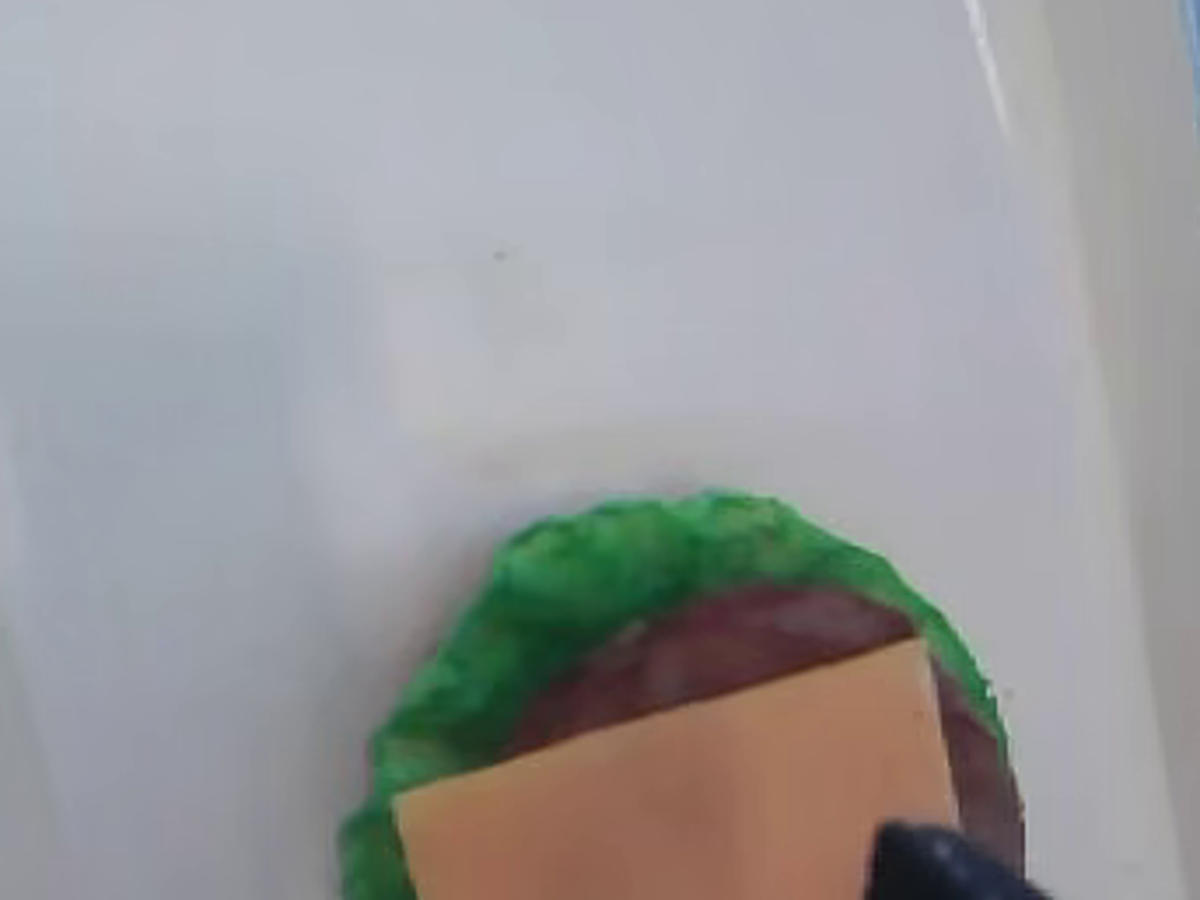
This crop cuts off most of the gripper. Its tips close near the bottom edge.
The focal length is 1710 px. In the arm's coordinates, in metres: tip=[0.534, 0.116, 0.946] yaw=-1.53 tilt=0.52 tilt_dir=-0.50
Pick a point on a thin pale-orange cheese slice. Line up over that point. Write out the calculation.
Thin pale-orange cheese slice: at (641, 887)
Where the gripper would land: (100, 730)
Offset right in the image ≈ 0.071 m
Offset up in the image ≈ -0.021 m
Image right, in the arm's axes = (cos(yaw), sin(yaw)) = (cos(-1.53), sin(-1.53)) = (0.041, -0.999)
Image up, in the arm's axes = (-sin(yaw), cos(yaw)) = (0.999, 0.041)
Move = offset right × image right + offset up × image up = 0.071 × (0.041, -0.999) + (-0.021) × (0.999, 0.041) = (-0.018, -0.072) m
Goal = tip + move = (0.534, 0.116) + (-0.018, -0.072) = (0.516, 0.044) m
Length of the move = √((-0.018)² + (-0.072)²) = 0.074 m
Lined up to begin with (within 0.02 m)? 0.074 ≥ 0.02, so no
